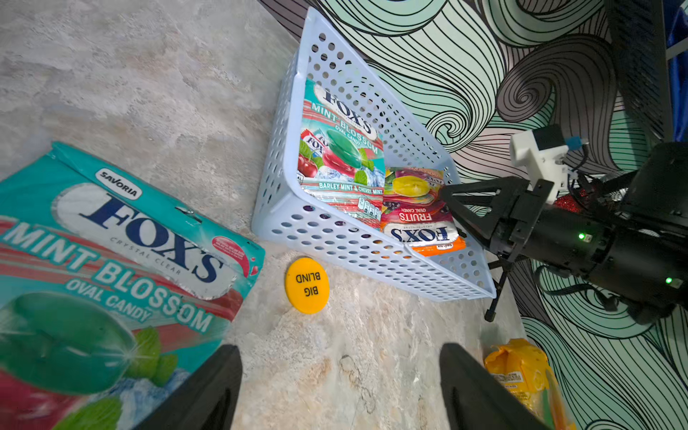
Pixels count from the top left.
Tell me how far into the scene point x=247, y=47 sits, measured from the camera.
Estimated at 305 mm.
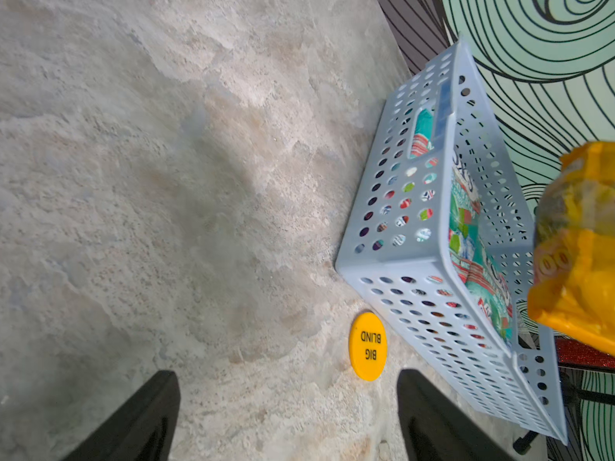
Tell me how far into the scene point x=292, y=270 sits, measured from the camera.
Estimated at 175 mm.
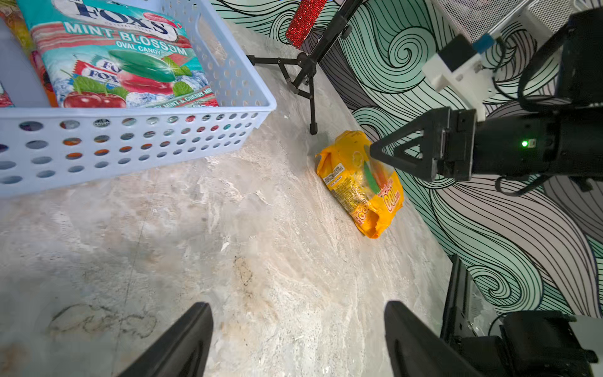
Tell me how far into the scene point x=389, y=351 sits, measured from the camera.
Estimated at 94 mm.
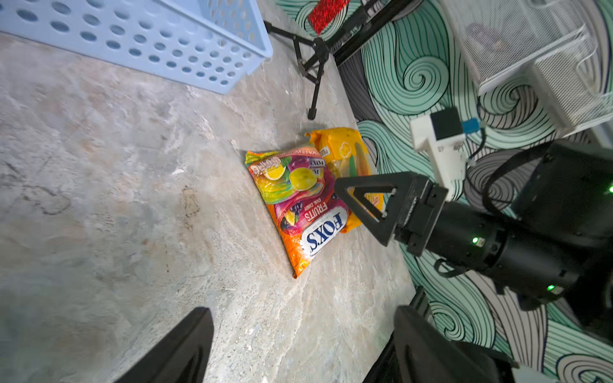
Tell me how far into the scene point x=256, y=87 sits, measured from the camera.
Estimated at 351 mm.
